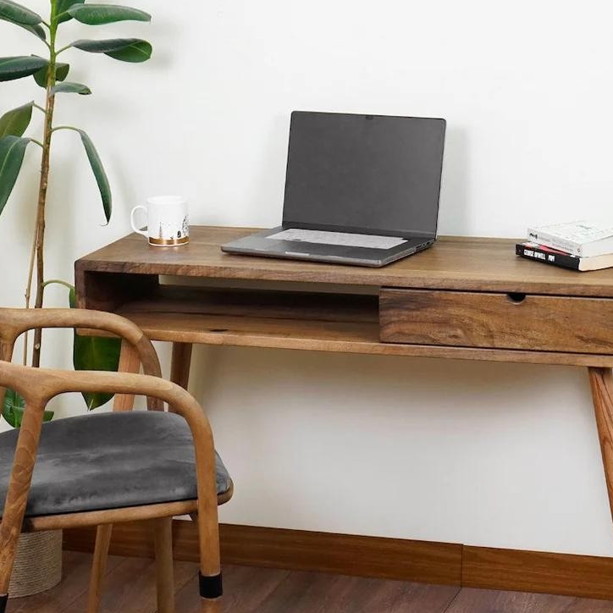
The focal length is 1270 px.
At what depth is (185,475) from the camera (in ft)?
6.71

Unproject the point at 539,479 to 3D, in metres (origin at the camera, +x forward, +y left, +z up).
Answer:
(2.70, -0.50, -0.37)

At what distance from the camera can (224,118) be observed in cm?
273

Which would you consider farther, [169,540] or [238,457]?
[238,457]

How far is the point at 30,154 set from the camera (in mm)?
2856

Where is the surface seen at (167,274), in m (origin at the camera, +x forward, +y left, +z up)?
(2.52, 0.27, 0.06)

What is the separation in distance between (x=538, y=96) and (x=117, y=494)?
1.17 meters

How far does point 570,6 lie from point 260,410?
1079 millimetres

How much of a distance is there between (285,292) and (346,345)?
0.39m

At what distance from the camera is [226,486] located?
2071mm

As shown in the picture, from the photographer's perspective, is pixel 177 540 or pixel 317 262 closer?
pixel 317 262

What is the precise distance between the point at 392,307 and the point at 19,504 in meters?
0.74

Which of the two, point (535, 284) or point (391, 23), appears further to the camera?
point (391, 23)

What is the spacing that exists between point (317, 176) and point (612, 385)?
726 millimetres

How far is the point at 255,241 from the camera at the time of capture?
2.48 metres

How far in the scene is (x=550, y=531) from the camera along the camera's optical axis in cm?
271

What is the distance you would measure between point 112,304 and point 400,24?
808mm

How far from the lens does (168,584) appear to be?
2.45 m

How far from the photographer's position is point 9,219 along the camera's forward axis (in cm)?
291

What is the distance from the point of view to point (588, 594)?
2.69m

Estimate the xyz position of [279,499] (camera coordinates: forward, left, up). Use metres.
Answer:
(2.86, 0.06, -0.44)
